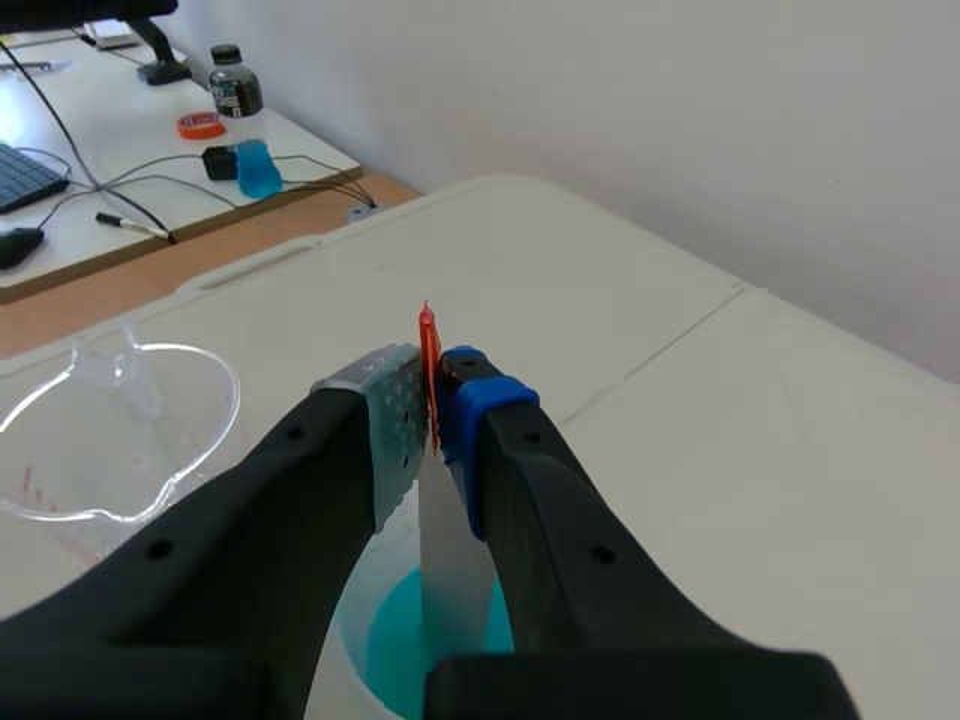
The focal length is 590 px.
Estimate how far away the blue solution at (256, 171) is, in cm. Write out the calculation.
Real size ≈ 8.8 cm
Edge pixels: (247, 142), (265, 197)
Size in the image = √((265 - 247)² + (197 - 142)²) = 58 px
Depth = focal length · real size / size in the image = 590 · 8.8 / 58 = 89.5 cm
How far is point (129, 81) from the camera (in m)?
1.32
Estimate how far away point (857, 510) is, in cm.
30.8
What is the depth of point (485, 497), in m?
0.10
